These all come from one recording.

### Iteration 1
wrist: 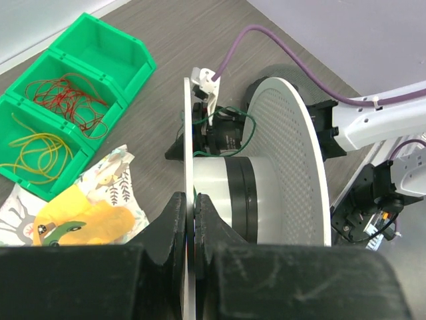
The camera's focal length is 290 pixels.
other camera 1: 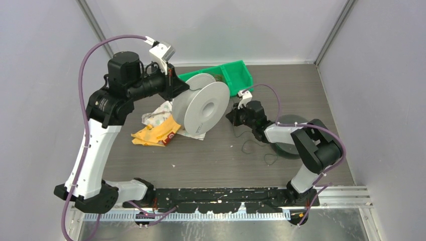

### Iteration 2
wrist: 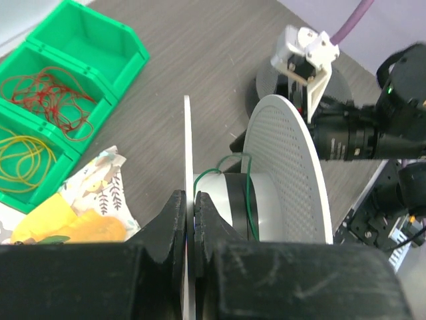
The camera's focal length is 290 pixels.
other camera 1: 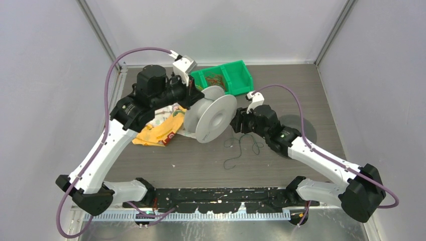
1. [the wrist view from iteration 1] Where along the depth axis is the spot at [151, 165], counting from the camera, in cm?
58.5 centimeters
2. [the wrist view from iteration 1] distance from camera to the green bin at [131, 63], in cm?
65.0 centimeters
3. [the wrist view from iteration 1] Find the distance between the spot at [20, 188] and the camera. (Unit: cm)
45.5 centimeters
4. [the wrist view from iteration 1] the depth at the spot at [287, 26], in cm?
83.3 centimeters
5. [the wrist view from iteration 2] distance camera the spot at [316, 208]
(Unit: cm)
14.2 centimeters
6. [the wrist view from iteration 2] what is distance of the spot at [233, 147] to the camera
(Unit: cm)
39.5 centimeters
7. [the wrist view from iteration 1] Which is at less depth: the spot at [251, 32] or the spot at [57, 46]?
The spot at [57, 46]
